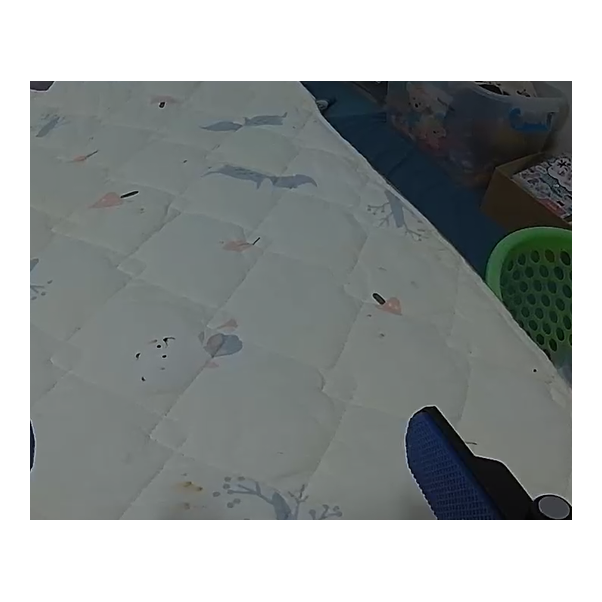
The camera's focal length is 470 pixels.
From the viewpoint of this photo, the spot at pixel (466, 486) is 3.4 inches away.
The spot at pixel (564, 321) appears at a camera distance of 19.9 inches.
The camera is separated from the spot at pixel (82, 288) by 10.6 inches.
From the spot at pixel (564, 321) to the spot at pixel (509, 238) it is 6.6 inches.
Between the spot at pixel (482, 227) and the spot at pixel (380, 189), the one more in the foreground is the spot at pixel (380, 189).
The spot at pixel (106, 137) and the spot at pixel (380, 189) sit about 10.5 inches from each other.
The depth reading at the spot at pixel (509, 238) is 16.6 inches.
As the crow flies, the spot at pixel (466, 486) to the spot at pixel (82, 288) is 10.1 inches.
